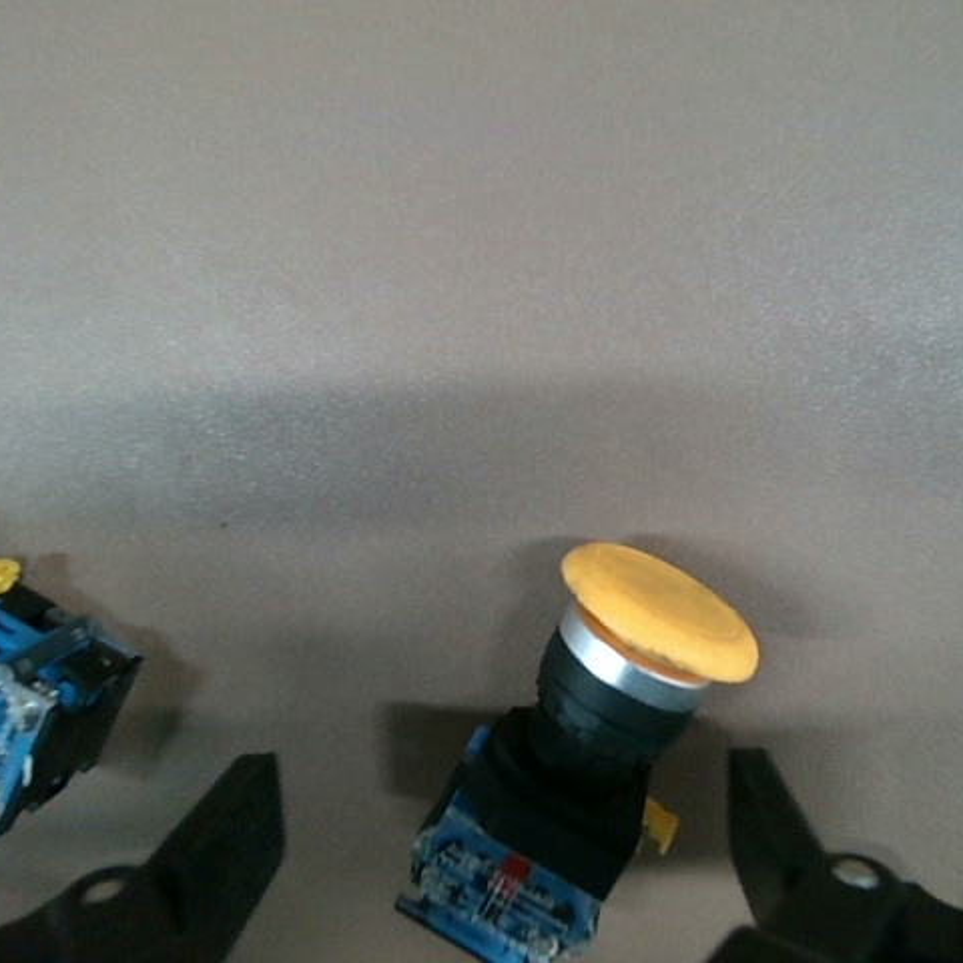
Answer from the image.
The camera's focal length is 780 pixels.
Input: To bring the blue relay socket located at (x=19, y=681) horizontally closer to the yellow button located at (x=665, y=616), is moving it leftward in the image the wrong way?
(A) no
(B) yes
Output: (B)
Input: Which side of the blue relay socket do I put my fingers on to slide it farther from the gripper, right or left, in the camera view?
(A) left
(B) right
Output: (B)
